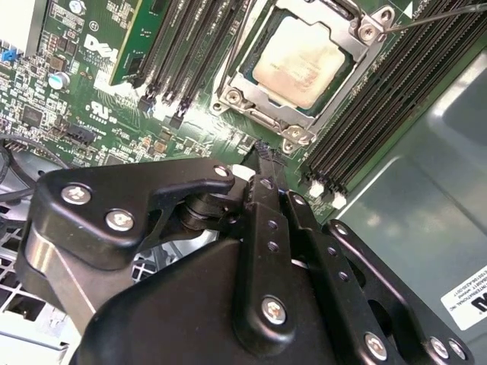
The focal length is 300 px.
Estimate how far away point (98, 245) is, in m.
0.064
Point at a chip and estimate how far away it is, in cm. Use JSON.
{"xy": [300, 61], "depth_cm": 17.2}
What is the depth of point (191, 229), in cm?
10.8
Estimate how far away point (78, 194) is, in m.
0.070
